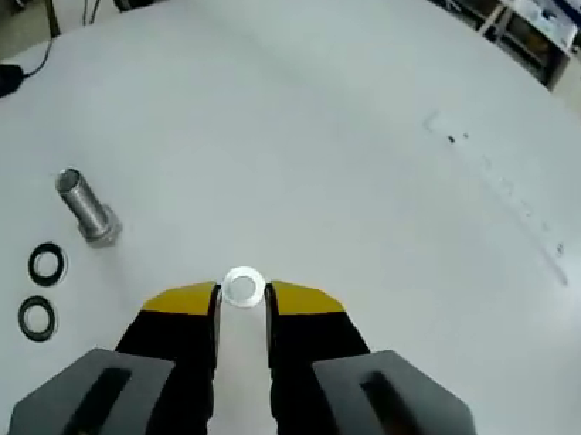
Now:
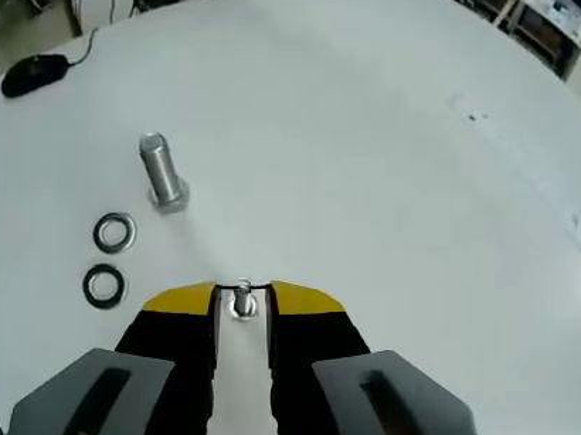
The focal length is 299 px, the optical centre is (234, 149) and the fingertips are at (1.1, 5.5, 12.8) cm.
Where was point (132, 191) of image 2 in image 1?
[67, 221]
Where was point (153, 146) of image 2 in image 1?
[69, 186]
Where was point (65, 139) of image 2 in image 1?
[13, 158]
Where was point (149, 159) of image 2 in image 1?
[68, 198]
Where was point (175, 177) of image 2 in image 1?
[101, 213]
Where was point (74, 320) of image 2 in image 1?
[11, 352]
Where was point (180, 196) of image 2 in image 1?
[110, 230]
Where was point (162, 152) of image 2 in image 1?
[81, 191]
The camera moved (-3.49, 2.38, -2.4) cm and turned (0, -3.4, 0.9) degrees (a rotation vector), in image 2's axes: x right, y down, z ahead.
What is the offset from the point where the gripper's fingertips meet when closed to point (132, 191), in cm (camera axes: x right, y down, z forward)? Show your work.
Match in image 1: (67, 221)
Lens distortion: too large to triangulate
Depth ≈ 24.1 cm
Right of the camera ≈ -8.6 cm
Down from the camera ≈ 3.6 cm
Offset = (right, down, depth) − fingertips = (-8.6, 3.6, 24.1) − (1.1, 5.5, 12.8) = (-9.7, -1.9, 11.3) cm
If I closed now, would that point be between the fingertips? no
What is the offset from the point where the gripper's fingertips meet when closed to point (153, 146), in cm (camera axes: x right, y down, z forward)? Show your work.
Match in image 1: (69, 186)
Lens distortion: too large to triangulate
Depth ≈ 18.4 cm
Right of the camera = (x − centre x) × depth ÷ focal length = (153 − 234) × 18.4 ÷ 299 = -5.0 cm
Down from the camera = (y − centre y) × depth ÷ focal length = (146 − 149) × 18.4 ÷ 299 = -0.2 cm
Offset = (right, down, depth) − fingertips = (-5.0, -0.2, 18.4) − (1.1, 5.5, 12.8) = (-6.1, -5.7, 5.6) cm
If I closed now, would that point be between the fingertips? no
